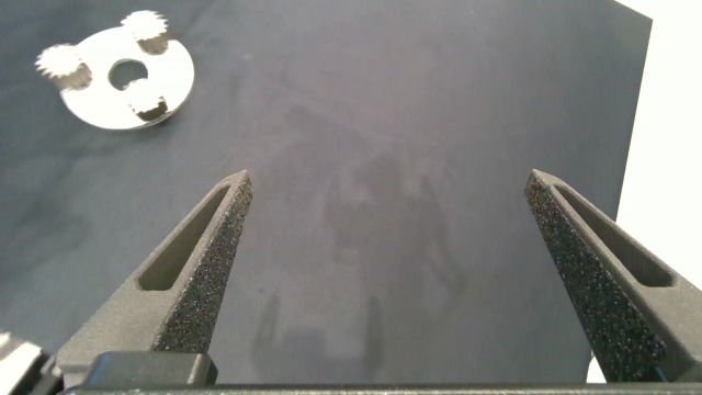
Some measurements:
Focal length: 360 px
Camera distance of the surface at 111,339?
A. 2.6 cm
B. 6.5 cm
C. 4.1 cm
B
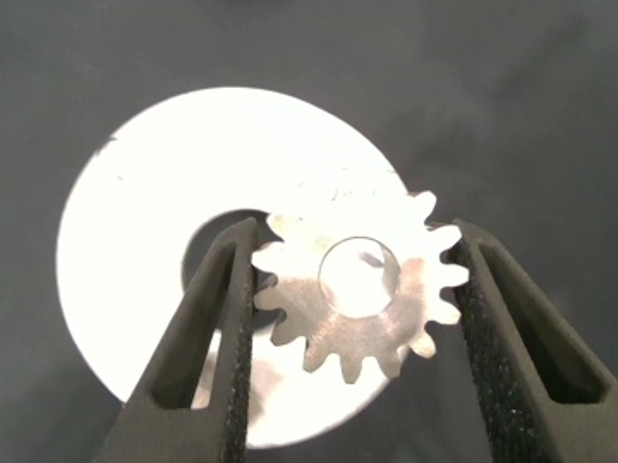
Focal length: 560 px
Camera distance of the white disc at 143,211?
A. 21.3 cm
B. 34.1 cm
A
